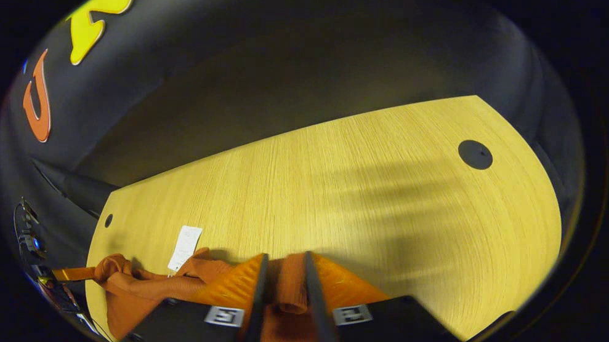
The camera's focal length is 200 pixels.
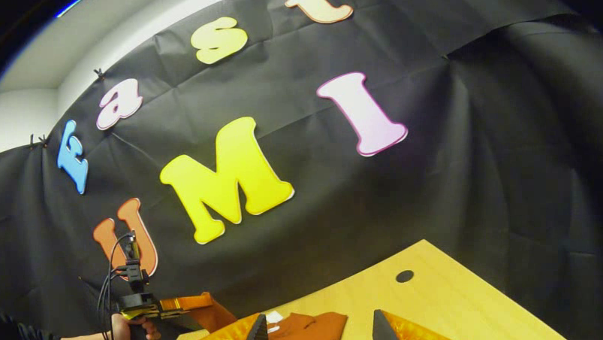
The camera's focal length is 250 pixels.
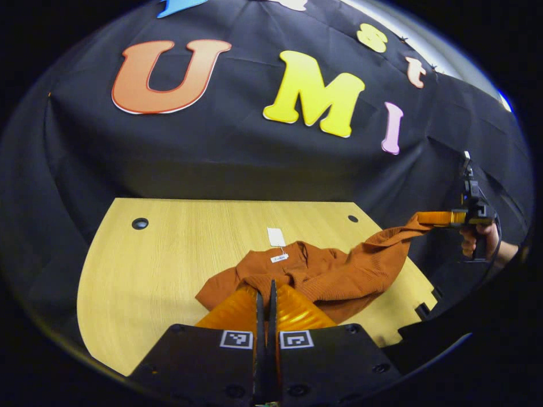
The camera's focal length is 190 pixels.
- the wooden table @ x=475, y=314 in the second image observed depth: 0.32 m
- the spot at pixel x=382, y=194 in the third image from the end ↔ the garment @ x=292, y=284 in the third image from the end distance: 0.15 m
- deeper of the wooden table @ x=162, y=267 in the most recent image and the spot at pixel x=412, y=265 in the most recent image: the spot at pixel x=412, y=265 in the most recent image
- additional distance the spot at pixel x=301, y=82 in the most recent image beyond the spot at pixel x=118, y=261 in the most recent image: 0.13 m
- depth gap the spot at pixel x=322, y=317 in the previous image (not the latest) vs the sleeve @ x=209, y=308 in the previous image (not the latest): 0.08 m
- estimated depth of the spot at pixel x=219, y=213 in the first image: 0.26 m
